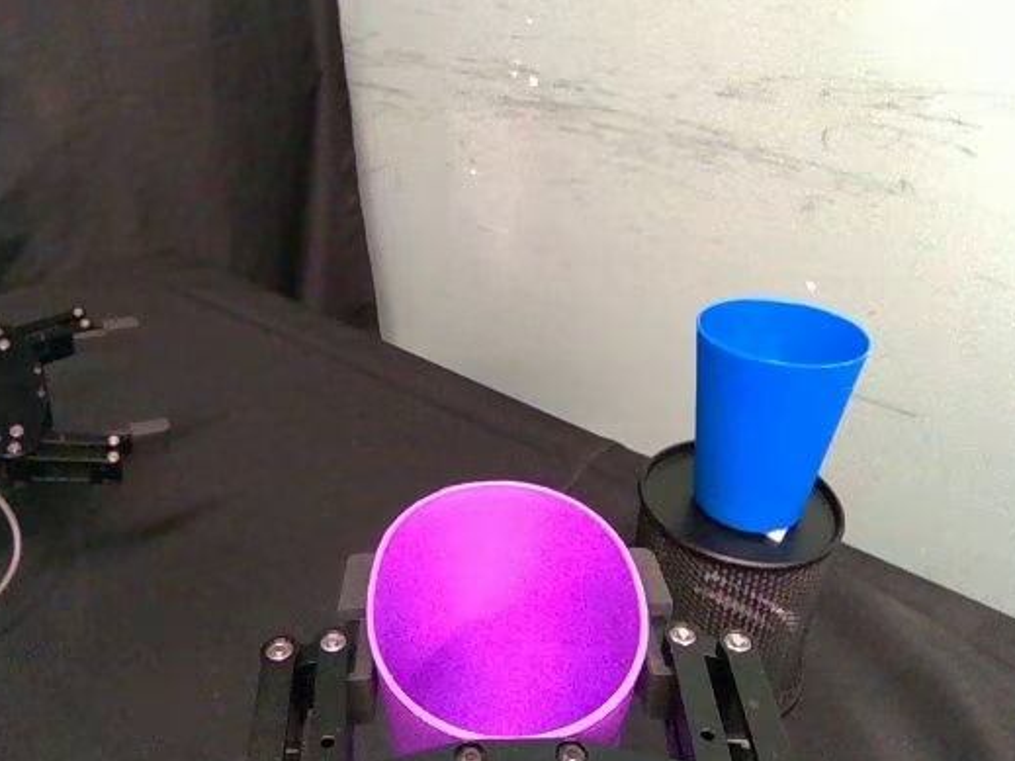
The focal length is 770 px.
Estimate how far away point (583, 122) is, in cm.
78.8
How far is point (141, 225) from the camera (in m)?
0.859
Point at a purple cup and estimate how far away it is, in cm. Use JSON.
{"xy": [509, 626], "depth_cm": 16.9}
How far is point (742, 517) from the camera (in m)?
0.311
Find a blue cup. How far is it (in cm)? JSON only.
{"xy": [791, 417], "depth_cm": 28.1}
